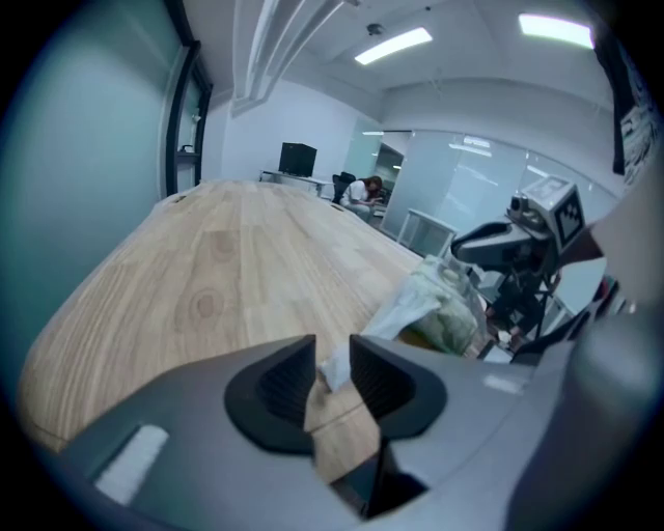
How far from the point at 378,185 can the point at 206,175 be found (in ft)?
7.974

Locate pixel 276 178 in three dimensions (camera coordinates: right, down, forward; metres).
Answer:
(-1.081, -1.522, 2.640)

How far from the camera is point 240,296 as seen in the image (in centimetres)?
16.6

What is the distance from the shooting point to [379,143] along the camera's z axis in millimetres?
3467

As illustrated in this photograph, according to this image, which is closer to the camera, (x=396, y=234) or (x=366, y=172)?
(x=396, y=234)

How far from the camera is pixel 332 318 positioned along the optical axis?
17.5 cm

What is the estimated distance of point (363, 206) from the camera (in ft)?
7.748

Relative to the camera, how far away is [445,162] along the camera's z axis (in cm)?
225.0

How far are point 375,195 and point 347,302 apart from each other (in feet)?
8.411

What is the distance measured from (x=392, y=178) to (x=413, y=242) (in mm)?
1774

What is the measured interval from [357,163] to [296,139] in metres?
1.589

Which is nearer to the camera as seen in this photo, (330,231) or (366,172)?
(330,231)

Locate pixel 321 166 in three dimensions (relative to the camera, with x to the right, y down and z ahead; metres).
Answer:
(-0.287, -2.034, 3.092)

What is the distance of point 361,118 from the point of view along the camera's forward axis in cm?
293.2

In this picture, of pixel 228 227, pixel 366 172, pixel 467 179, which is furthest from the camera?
pixel 366 172

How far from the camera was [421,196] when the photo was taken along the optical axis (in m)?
2.754

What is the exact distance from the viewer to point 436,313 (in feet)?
0.501

